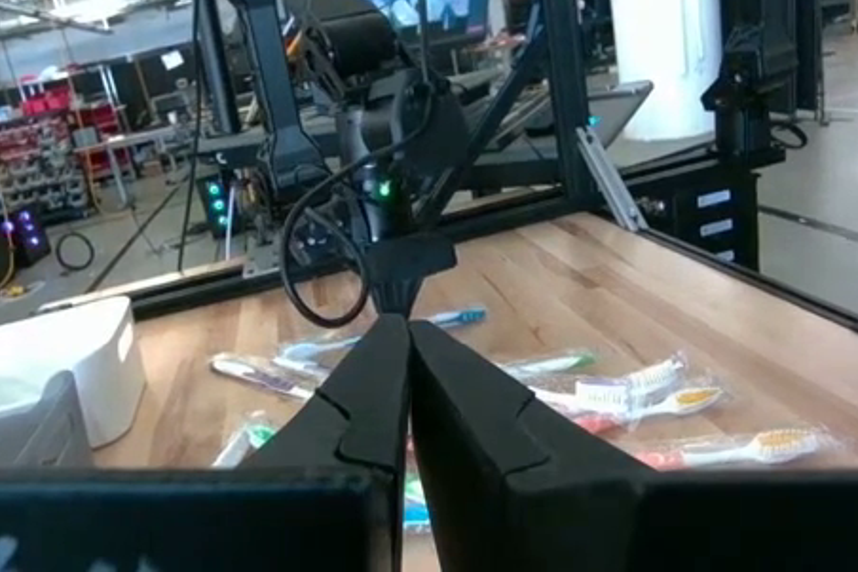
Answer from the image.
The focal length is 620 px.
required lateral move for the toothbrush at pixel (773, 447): right
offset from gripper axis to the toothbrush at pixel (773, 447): right 8.3in, down 6.2in
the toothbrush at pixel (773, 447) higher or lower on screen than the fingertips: lower
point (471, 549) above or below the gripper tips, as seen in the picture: below
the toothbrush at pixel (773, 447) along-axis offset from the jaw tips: 6.5in
